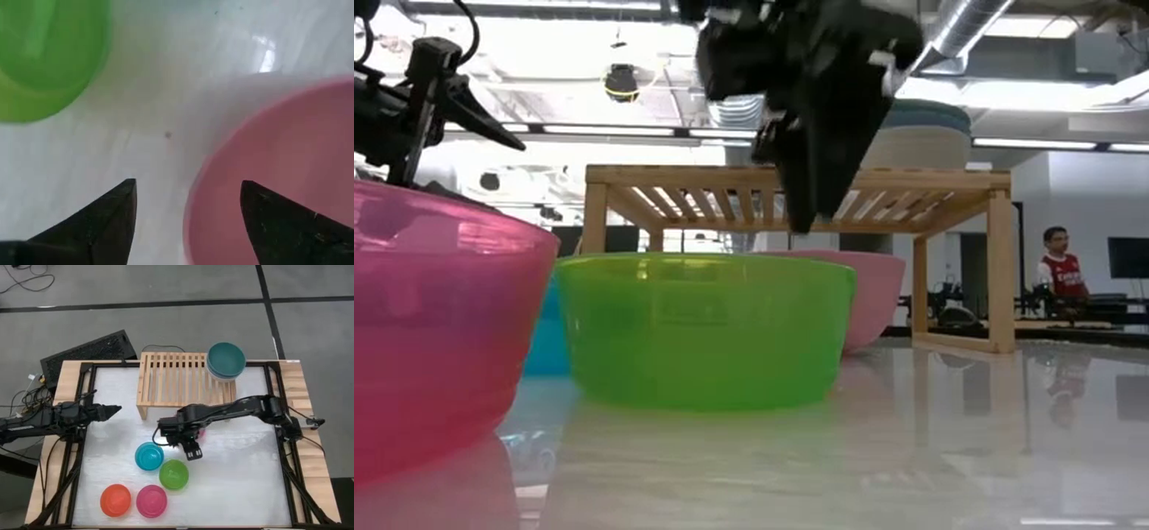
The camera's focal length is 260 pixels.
### From this vantage point, how far off is the pale pink bowl at (308, 177)? A rough figure will do. Use a full sentence.
The pale pink bowl at (308, 177) has a depth from the camera of 19 cm.

### side-to-side offset of the pale pink bowl at (308, 177) from fingertips
A rough figure will do. Use a full sentence.
The lateral move that lines the hand up with the pale pink bowl at (308, 177) is 9 cm to the right.

